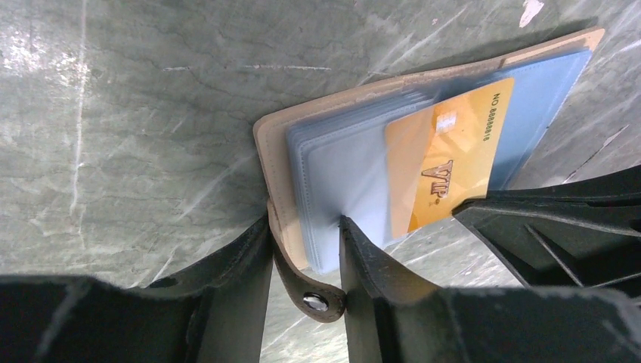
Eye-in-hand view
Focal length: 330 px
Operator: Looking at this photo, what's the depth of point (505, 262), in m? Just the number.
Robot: 0.188
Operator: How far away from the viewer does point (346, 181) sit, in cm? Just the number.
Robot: 13.3
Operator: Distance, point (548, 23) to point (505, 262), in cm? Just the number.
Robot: 12.5
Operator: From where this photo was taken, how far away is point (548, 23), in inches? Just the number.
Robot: 5.3
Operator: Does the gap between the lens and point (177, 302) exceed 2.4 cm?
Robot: yes
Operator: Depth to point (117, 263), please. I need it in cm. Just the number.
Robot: 13.2
